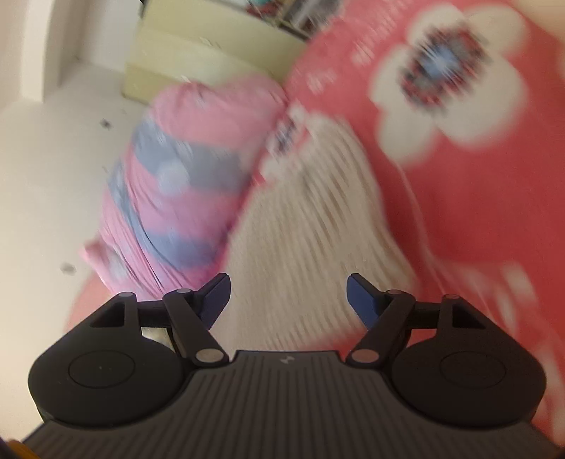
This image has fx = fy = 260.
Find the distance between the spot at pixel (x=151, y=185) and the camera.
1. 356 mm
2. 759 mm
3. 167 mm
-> 2.
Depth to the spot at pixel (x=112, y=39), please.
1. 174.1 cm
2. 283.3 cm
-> 1.
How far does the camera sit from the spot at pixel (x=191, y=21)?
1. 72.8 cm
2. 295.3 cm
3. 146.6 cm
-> 3.
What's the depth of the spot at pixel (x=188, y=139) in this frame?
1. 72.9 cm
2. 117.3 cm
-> 1.
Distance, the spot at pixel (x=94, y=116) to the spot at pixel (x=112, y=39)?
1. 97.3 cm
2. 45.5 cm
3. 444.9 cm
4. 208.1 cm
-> 1.
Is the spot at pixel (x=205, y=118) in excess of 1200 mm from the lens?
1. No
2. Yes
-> 1.
